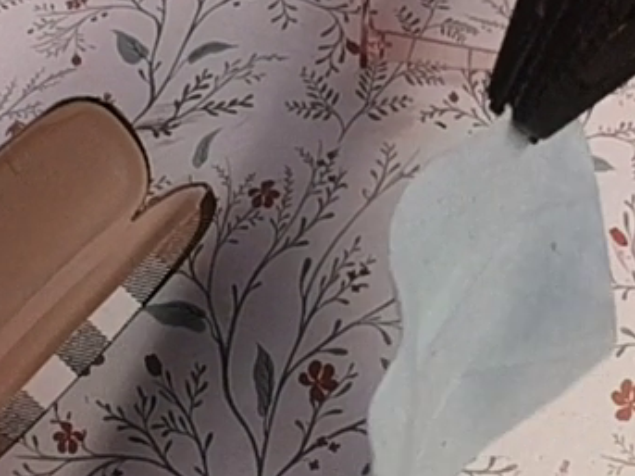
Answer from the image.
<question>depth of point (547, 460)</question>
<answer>9.0 in</answer>
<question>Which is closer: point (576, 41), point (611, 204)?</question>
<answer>point (576, 41)</answer>
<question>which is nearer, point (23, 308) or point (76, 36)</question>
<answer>point (23, 308)</answer>
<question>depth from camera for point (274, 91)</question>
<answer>12.3 in</answer>
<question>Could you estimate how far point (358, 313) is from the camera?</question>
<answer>10.2 in</answer>
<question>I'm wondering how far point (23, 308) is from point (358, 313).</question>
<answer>5.5 in</answer>
